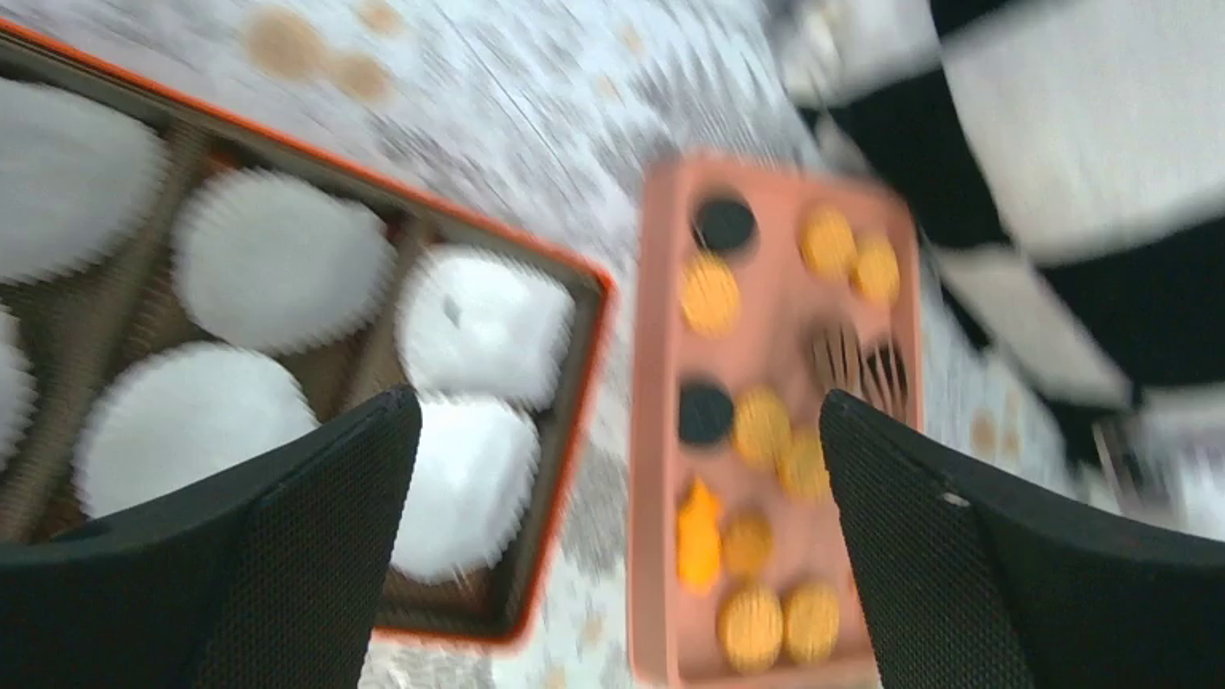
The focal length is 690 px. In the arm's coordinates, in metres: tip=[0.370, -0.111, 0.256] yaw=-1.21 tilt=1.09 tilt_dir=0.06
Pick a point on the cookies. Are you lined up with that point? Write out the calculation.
Cookies: pixel (710, 294)
Going straight down, the gripper lands at: (402, 407)
Offset right in the picture ≈ 0.184 m
Offset up in the picture ≈ 0.072 m
Picture right, in the arm's axes = (cos(yaw), sin(yaw)) = (cos(-1.21), sin(-1.21)) = (0.353, -0.936)
Picture up, in the arm's axes = (-sin(yaw), cos(yaw)) = (0.936, 0.353)
Move = offset right × picture right + offset up × picture up = 0.184 × (0.353, -0.936) + 0.072 × (0.936, 0.353) = (0.132, -0.147) m
Goal = tip + move = (0.370, -0.111) + (0.132, -0.147) = (0.502, -0.258) m
Distance to move = √(0.132² + (-0.147)²) = 0.198 m
Lined up (within 0.02 m)? 0.198 ≥ 0.02, so no
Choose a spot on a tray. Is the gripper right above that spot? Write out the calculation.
Tray: pixel (654, 402)
Going straight down, the gripper lands at: (402, 407)
Offset right in the picture ≈ 0.145 m
Offset up in the picture ≈ 0.003 m
Picture right, in the arm's axes = (cos(yaw), sin(yaw)) = (cos(-1.21), sin(-1.21)) = (0.353, -0.936)
Picture up, in the arm's axes = (-sin(yaw), cos(yaw)) = (0.936, 0.353)
Move = offset right × picture right + offset up × picture up = 0.145 × (0.353, -0.936) + 0.003 × (0.936, 0.353) = (0.054, -0.135) m
Goal = tip + move = (0.370, -0.111) + (0.054, -0.135) = (0.424, -0.246) m
Distance to move = √(0.054² + (-0.135)²) = 0.145 m
Lined up (within 0.02 m)? 0.145 ≥ 0.02, so no
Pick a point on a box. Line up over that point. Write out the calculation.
Box: pixel (271, 149)
Going straight down, the gripper lands at: (402, 407)
Offset right in the picture ≈ -0.070 m
Offset up in the picture ≈ 0.116 m
Picture right, in the arm's axes = (cos(yaw), sin(yaw)) = (cos(-1.21), sin(-1.21)) = (0.353, -0.936)
Picture up, in the arm's axes = (-sin(yaw), cos(yaw)) = (0.936, 0.353)
Move = offset right × picture right + offset up × picture up = -0.070 × (0.353, -0.936) + 0.116 × (0.936, 0.353) = (0.084, 0.106) m
Goal = tip + move = (0.370, -0.111) + (0.084, 0.106) = (0.454, -0.005) m
Distance to move = √(0.084² + 0.106²) = 0.135 m
Lined up already (within 0.02 m)? 0.135 ≥ 0.02, so no
